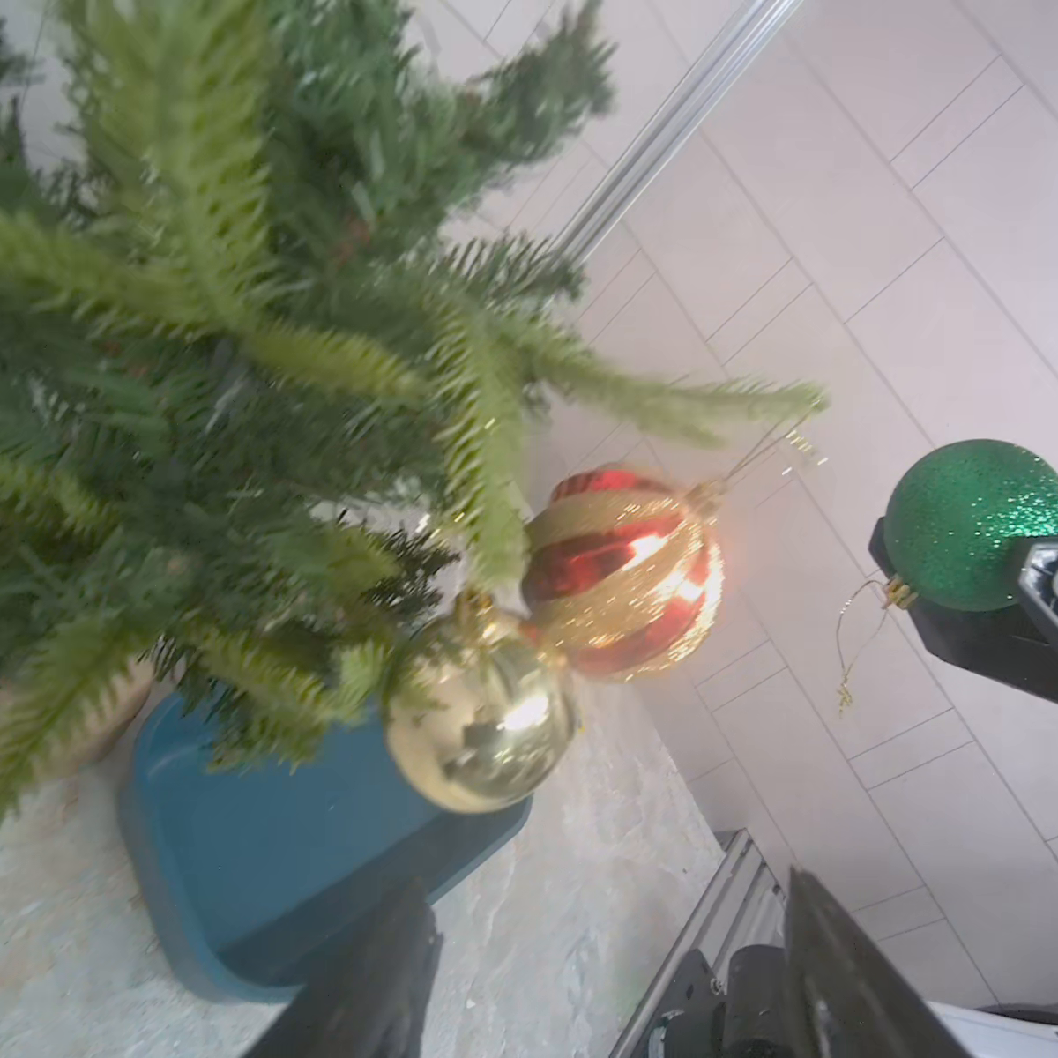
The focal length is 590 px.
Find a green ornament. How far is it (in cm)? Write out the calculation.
Pixel: (979, 494)
Opposite edges: (915, 592), (1028, 451)
Span in the image = sqrt((1028 - 915)**2 + (592 - 451)**2) = 181 px
Real span ~ 5.9 cm
Distance = focal length * real span / span in the image = 590 * 5.9 / 181 = 19.2 cm
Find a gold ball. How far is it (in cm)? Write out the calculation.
Pixel: (479, 721)
Opposite edges: (407, 780), (541, 646)
Span in the image = sqrt((541 - 407)**2 + (780 - 646)**2) = 190 px
Real span ~ 5.1 cm
Distance = focal length * real span / span in the image = 590 * 5.1 / 190 = 15.8 cm
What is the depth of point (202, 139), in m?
0.10
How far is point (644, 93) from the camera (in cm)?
65.6
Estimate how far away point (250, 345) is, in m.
0.14
